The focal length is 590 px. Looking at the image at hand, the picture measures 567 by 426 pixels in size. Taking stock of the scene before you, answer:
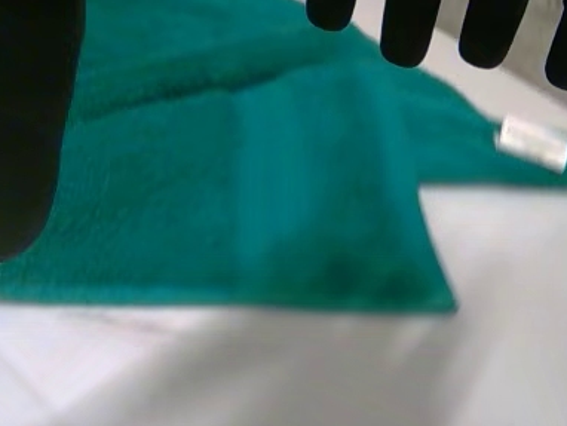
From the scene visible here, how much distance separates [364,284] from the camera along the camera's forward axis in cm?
25.1

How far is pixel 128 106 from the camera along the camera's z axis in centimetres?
29.0

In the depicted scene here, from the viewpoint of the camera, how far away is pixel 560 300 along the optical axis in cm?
29.4

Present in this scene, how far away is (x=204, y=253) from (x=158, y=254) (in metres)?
0.018

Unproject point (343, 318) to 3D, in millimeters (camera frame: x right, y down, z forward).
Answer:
(24, 42, 234)

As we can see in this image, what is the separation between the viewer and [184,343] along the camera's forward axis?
20.2 centimetres

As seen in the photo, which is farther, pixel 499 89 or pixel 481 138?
pixel 499 89

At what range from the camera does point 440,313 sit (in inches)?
10.03

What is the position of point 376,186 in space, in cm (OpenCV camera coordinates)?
(4.8, -1.4, 29.8)

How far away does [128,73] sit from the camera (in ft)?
0.992

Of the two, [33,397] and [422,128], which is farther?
[422,128]

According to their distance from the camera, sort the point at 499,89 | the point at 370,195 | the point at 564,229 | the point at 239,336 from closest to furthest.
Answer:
the point at 239,336 < the point at 370,195 < the point at 564,229 < the point at 499,89

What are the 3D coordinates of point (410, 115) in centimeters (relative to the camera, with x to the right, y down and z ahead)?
(8.2, -6.3, 37.6)

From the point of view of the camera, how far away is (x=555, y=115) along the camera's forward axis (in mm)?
534

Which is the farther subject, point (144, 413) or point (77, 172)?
point (77, 172)

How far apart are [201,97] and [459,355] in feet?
0.596

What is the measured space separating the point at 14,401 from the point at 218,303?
0.246 feet

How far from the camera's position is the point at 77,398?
0.583ft

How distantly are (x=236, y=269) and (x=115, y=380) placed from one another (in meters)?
0.067

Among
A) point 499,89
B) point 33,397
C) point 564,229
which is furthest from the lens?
point 499,89

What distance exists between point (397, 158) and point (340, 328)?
0.126 metres

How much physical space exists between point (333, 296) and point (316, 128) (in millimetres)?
113

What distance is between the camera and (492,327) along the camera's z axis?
261mm
